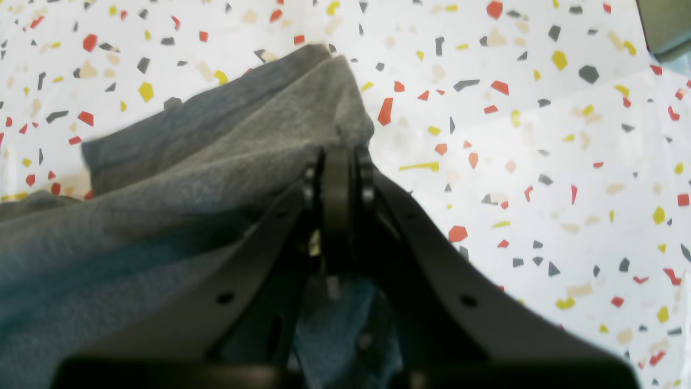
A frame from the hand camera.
> depth from camera for the surface at column 647, row 302
0.206 m.
> How far is the surface at column 391, row 119 from where the picture was taken?
0.219 m.
> How far is the surface at column 672, row 102 from where the picture was taken?
0.215 m.
